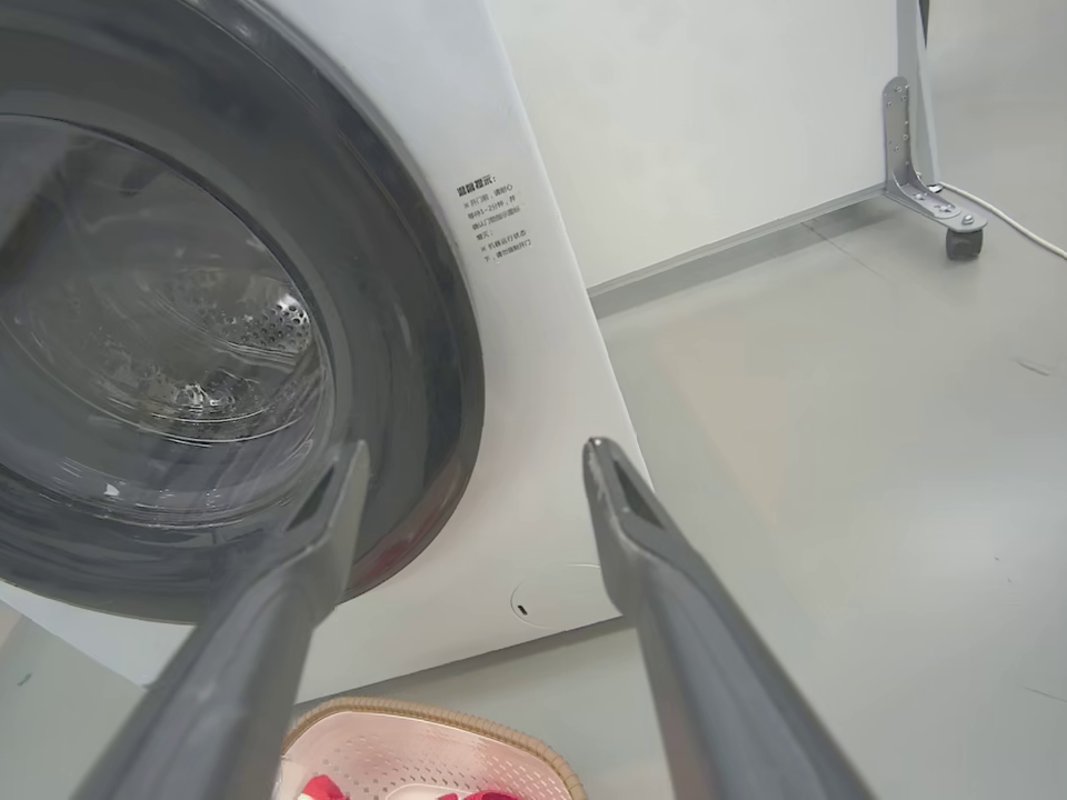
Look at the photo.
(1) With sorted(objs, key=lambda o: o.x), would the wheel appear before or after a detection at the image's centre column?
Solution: after
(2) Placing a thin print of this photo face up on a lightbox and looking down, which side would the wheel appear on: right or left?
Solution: right
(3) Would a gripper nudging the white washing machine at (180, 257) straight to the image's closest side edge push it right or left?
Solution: left
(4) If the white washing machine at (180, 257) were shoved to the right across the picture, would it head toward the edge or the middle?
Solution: the middle
